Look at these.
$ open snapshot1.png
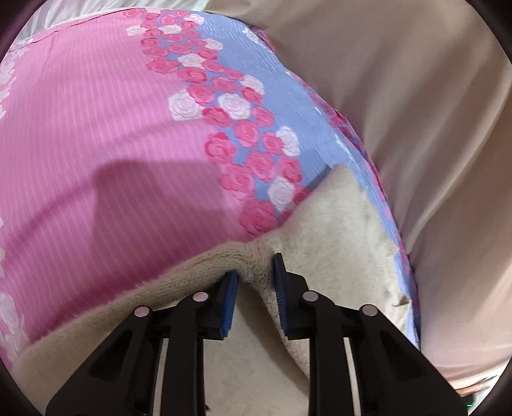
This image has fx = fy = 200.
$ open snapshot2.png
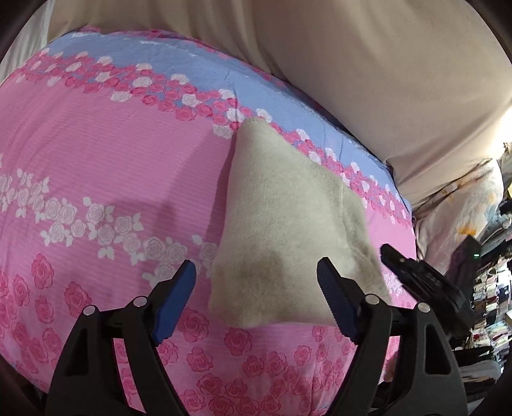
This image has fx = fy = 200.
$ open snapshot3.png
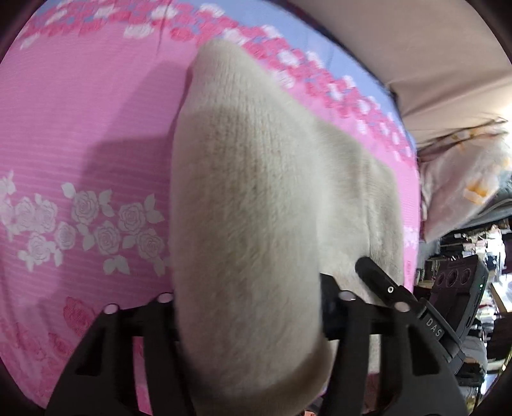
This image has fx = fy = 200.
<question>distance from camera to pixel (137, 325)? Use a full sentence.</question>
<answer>From the viewpoint of this photo, pixel (137, 325) is 6.1 centimetres away.</answer>
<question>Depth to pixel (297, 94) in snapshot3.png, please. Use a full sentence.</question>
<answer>Pixel (297, 94) in snapshot3.png lies at roughly 21.5 centimetres from the camera.</answer>
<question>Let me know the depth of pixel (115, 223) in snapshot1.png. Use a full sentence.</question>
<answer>Pixel (115, 223) in snapshot1.png lies at roughly 9.7 centimetres from the camera.</answer>
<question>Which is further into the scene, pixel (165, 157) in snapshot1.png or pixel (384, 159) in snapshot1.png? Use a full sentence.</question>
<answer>Of pixel (165, 157) in snapshot1.png and pixel (384, 159) in snapshot1.png, the camera is farther from pixel (384, 159) in snapshot1.png.</answer>
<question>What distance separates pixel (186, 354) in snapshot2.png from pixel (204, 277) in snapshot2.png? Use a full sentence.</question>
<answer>The Euclidean distance from pixel (186, 354) in snapshot2.png to pixel (204, 277) in snapshot2.png measures 9.6 centimetres.</answer>
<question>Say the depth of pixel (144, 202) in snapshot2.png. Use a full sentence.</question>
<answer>Pixel (144, 202) in snapshot2.png is at a depth of 20.6 centimetres.</answer>
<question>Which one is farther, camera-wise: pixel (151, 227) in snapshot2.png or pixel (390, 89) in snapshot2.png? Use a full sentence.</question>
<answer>Of pixel (151, 227) in snapshot2.png and pixel (390, 89) in snapshot2.png, the one farther from the camera is pixel (390, 89) in snapshot2.png.</answer>
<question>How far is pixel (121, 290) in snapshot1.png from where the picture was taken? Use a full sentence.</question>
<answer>Along the camera's viewing axis, pixel (121, 290) in snapshot1.png is 8.7 centimetres out.</answer>
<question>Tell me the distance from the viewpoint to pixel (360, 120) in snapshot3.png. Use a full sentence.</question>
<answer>The distance from the camera to pixel (360, 120) in snapshot3.png is 30.8 centimetres.</answer>
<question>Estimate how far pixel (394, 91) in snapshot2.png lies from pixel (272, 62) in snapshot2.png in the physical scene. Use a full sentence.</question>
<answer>Measured point to point, pixel (272, 62) in snapshot2.png and pixel (394, 91) in snapshot2.png are 35.5 centimetres apart.</answer>
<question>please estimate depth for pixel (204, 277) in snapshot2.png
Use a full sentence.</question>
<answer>Pixel (204, 277) in snapshot2.png appears at a camera distance of 21.2 centimetres.</answer>
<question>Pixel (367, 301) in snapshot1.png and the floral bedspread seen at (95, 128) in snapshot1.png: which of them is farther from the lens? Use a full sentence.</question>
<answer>Given pixel (367, 301) in snapshot1.png and the floral bedspread seen at (95, 128) in snapshot1.png, the farther one from the lens is pixel (367, 301) in snapshot1.png.</answer>
